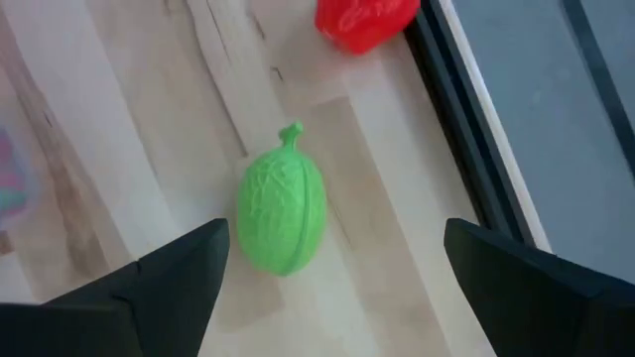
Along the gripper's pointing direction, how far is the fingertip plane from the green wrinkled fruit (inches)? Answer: 1.9 inches
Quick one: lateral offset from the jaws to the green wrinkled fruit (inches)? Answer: Left by 1.1 inches
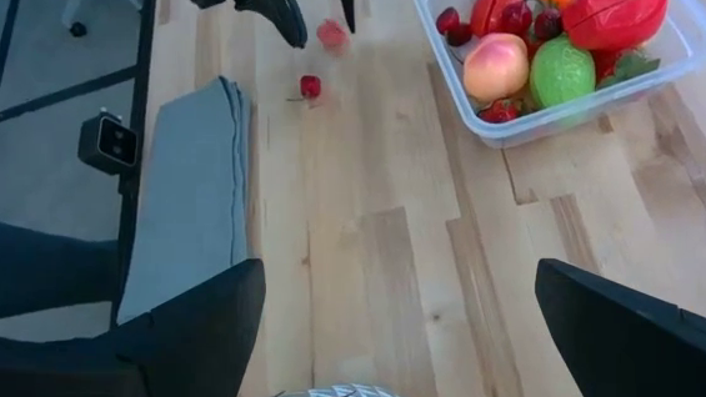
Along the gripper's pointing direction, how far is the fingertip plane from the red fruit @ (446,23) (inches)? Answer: 11.8 inches
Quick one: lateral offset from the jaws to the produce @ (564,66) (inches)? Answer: Right by 5.0 inches
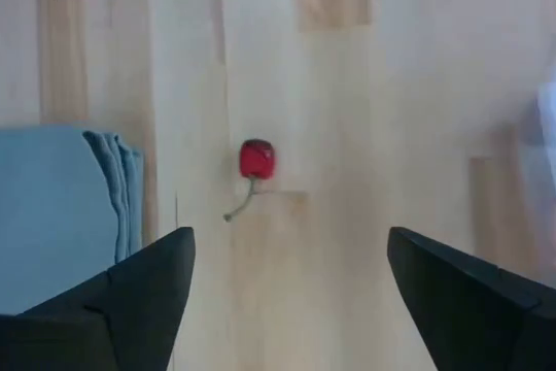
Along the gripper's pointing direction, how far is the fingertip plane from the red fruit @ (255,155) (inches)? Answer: 3.1 inches
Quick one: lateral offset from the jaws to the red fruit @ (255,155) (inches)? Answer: Left by 0.7 inches
